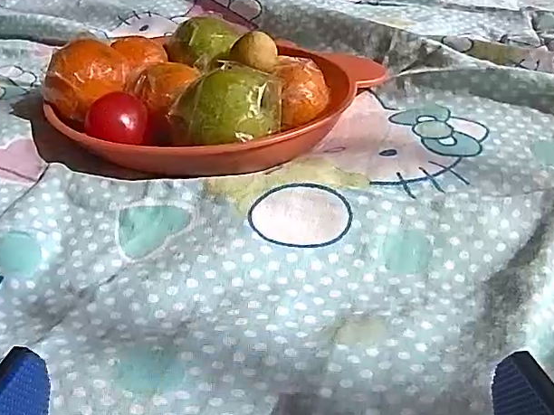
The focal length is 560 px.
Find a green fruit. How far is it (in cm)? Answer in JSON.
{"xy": [233, 102], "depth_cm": 20.6}
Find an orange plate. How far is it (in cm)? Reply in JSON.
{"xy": [348, 73], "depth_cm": 26.2}
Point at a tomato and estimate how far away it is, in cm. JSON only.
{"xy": [118, 118], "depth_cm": 22.7}
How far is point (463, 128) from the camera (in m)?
0.235
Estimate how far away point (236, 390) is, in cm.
15.1
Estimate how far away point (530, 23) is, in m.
0.345
